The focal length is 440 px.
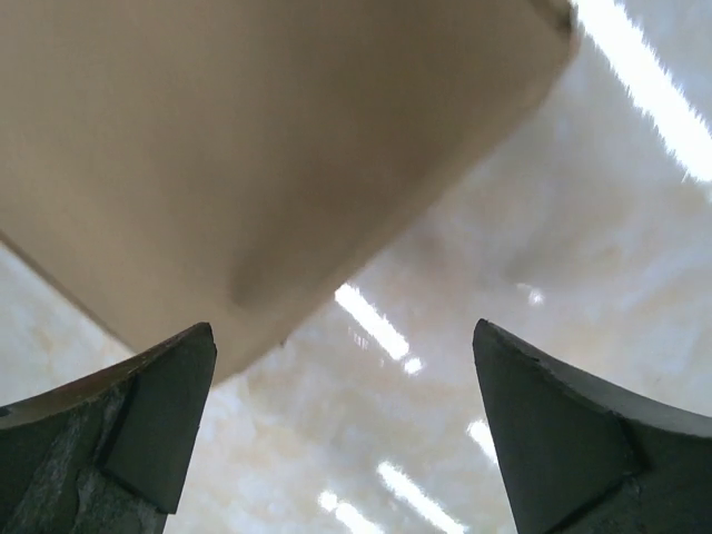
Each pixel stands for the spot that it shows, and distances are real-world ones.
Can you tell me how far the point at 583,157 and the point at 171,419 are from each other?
14.2 centimetres

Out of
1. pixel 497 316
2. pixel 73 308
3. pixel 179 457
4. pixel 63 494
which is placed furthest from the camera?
pixel 73 308

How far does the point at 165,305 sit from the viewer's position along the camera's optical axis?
0.602 feet

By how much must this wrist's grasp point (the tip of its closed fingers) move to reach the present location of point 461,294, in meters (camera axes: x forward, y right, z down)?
(0.022, 0.045, -0.011)

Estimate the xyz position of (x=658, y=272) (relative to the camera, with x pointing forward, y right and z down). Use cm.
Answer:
(14.7, 10.3, 0.0)

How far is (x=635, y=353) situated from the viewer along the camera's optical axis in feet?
0.533

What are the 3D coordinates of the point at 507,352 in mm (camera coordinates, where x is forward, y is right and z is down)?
(117, 41, 22)

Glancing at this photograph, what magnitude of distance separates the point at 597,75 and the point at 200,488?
320 mm

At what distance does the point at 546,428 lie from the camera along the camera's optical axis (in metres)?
0.094

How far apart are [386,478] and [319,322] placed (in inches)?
4.07

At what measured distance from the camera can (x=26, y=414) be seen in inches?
2.81

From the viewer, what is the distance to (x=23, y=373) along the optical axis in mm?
289

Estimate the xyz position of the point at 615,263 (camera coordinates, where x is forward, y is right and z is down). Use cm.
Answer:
(14.9, 9.0, -0.3)

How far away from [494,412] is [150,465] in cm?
9.2

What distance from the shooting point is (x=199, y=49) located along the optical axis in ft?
0.479

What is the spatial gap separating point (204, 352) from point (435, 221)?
0.091 metres

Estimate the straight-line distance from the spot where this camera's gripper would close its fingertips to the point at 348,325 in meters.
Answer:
0.045

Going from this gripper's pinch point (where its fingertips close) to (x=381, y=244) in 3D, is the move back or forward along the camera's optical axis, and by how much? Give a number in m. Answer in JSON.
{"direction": "forward", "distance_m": 0.019}

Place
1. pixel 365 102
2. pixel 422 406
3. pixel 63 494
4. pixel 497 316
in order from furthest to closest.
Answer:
pixel 422 406 > pixel 497 316 > pixel 365 102 > pixel 63 494

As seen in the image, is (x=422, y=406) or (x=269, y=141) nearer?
(x=269, y=141)

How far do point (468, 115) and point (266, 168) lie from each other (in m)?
0.071

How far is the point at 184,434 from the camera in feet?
0.390

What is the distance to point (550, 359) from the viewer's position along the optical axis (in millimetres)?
108

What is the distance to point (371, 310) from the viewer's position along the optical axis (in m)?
0.187

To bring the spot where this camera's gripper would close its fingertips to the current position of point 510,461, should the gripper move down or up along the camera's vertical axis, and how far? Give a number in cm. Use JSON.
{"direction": "down", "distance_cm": 3.1}

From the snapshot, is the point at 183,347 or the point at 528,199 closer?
the point at 183,347

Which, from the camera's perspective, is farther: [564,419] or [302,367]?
[302,367]
